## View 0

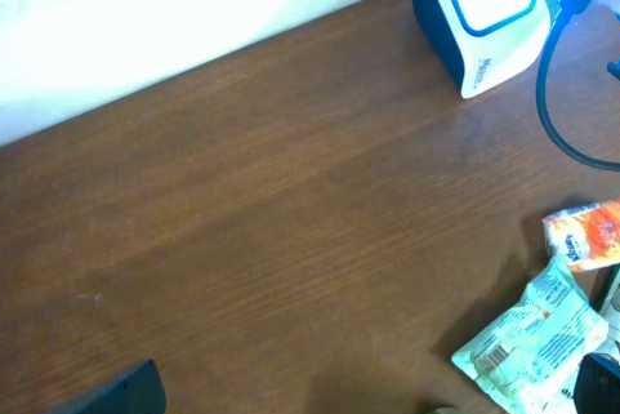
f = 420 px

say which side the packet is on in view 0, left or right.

right

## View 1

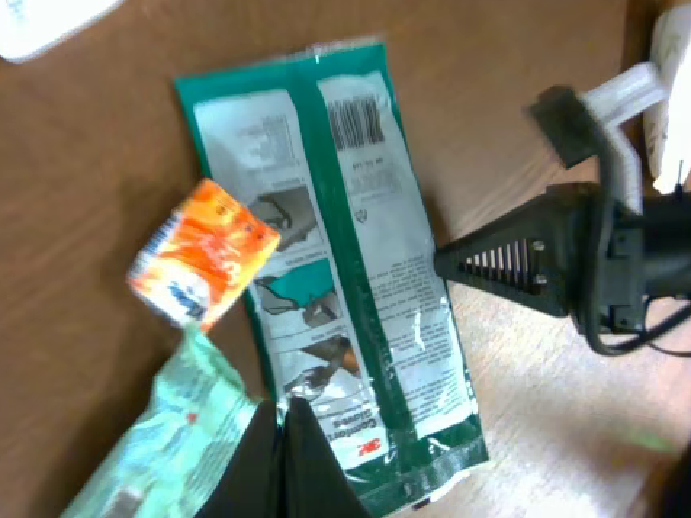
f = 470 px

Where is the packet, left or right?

left

